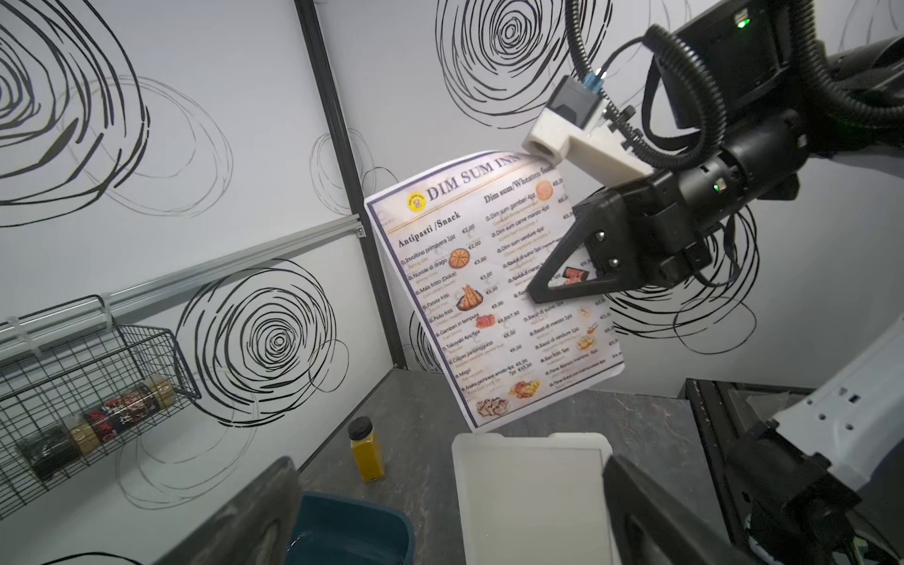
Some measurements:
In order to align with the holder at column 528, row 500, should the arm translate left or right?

Right.

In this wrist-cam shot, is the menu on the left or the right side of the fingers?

I'd say right.

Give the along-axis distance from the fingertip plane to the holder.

Around 14.9cm forward.

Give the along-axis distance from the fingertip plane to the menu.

Roughly 15.8cm ahead of the tips.

